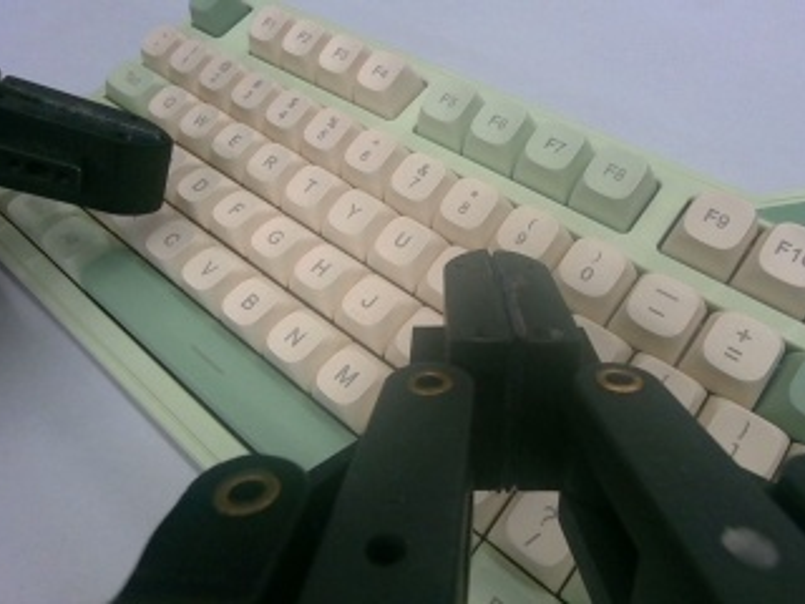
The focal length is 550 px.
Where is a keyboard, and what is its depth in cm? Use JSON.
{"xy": [360, 167], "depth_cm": 16.2}
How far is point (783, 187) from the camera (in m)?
0.18
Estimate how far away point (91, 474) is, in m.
0.16
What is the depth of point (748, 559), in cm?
4.4
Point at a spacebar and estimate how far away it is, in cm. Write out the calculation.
Position in the image: (250, 396)
Endpoints: (190, 388), (233, 336)
Apparent size = sqrt((233 - 190)^2 + (388 - 336)^2) = 67 px
Actual size: about 1.7 cm
Depth = focal length * actual size / apparent size = 550 * 1.7 / 67 = 14.0 cm
